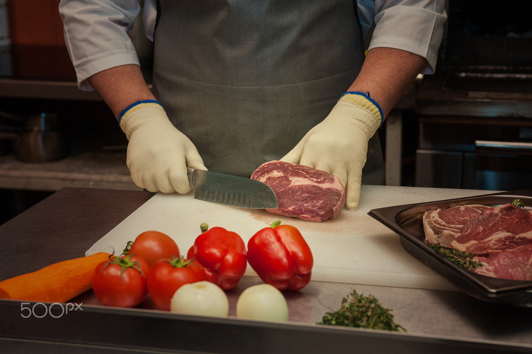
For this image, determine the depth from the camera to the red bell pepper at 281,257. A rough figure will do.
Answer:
It's roughly 95 cm from the lens.
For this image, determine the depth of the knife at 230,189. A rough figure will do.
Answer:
It's roughly 128 cm from the lens.
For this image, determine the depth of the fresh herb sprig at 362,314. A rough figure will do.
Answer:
It's roughly 86 cm from the lens.
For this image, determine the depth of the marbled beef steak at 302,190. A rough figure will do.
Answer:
It's roughly 125 cm from the lens.
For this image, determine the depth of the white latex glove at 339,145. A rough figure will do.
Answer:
It's roughly 130 cm from the lens.
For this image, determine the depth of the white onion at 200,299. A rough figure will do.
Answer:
It's roughly 86 cm from the lens.
